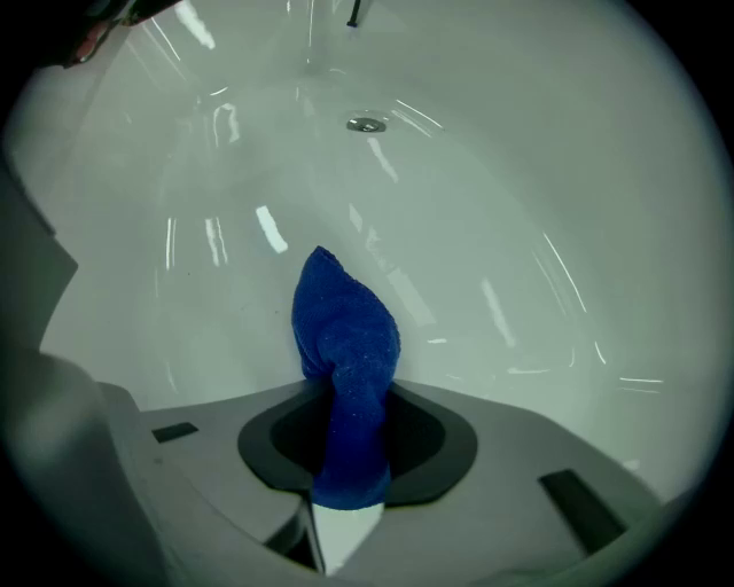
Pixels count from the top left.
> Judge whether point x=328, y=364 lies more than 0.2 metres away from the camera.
no
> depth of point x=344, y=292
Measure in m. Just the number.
0.103
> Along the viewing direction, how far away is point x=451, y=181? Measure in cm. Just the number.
17.9
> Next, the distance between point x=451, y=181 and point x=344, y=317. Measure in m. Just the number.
0.208
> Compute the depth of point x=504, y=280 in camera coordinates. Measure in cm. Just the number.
15.2
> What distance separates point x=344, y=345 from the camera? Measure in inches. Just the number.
3.8
